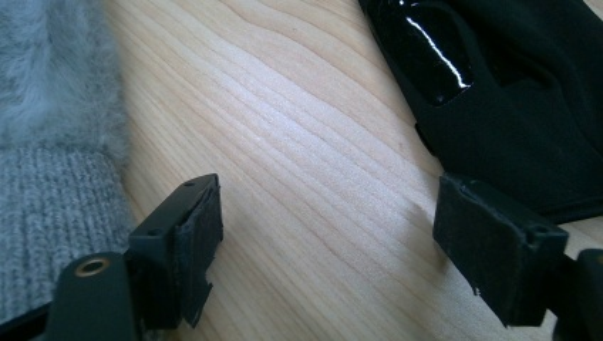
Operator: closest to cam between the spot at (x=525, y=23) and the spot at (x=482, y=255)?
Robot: The spot at (x=482, y=255)
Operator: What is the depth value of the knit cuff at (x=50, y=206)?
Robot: Approximately 86 millimetres
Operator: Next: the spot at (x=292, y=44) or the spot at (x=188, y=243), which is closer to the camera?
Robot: The spot at (x=188, y=243)
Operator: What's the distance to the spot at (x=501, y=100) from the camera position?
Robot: Approximately 105 millimetres
